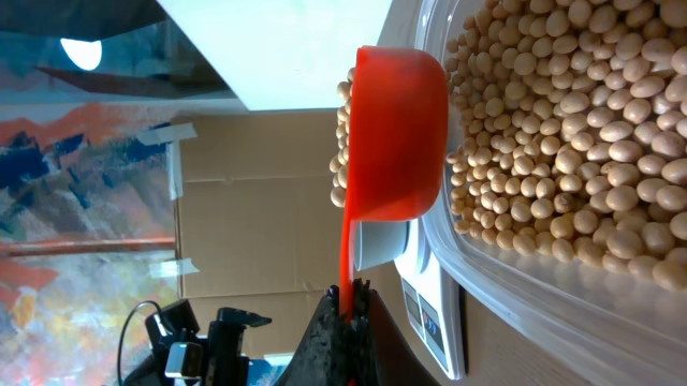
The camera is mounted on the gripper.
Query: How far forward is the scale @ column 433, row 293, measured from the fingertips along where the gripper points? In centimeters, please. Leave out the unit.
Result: 18.1
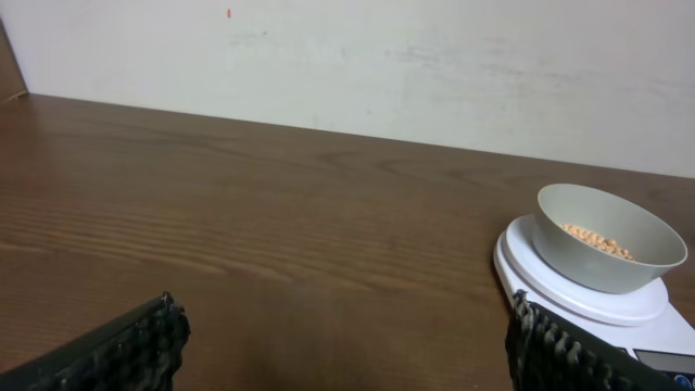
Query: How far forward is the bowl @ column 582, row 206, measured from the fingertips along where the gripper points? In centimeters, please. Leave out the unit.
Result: 24.9
